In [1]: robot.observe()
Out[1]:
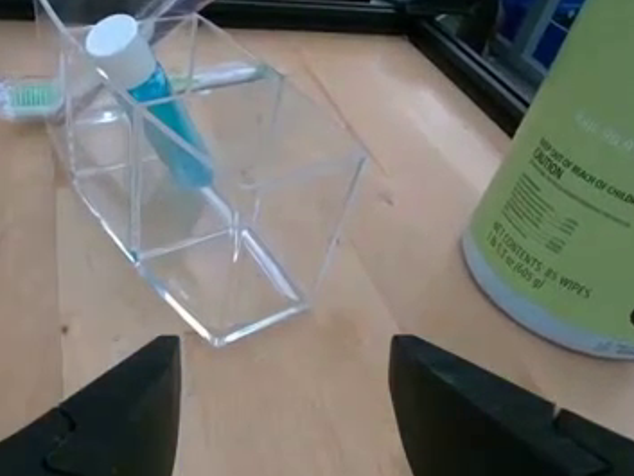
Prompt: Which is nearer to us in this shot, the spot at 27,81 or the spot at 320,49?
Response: The spot at 27,81, I think.

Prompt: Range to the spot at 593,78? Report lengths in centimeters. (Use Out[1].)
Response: Roughly 22.5 cm.

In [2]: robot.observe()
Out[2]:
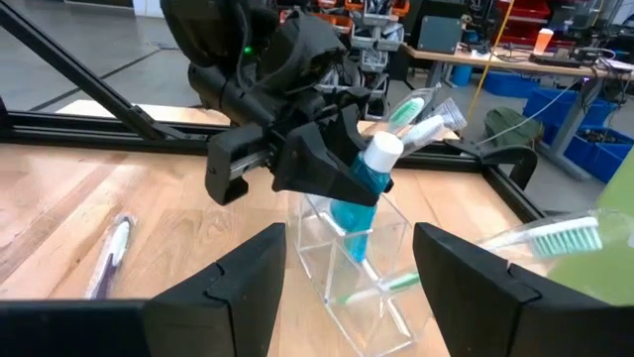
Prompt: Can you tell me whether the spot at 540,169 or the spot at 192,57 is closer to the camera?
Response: That's the spot at 192,57.

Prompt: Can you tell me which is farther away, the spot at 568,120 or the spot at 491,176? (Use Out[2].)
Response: The more distant is the spot at 568,120.

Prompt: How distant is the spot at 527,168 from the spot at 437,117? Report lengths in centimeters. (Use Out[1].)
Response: About 17.9 cm, straight-line.

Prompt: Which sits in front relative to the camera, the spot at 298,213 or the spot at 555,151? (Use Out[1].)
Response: The spot at 555,151, by the look of it.

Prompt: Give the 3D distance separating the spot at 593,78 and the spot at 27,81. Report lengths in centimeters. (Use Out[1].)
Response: Close to 30.0 cm.

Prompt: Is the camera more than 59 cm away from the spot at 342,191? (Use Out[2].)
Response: no

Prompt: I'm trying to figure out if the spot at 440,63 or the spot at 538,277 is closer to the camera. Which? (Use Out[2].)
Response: It looks like the spot at 538,277 is nearer.

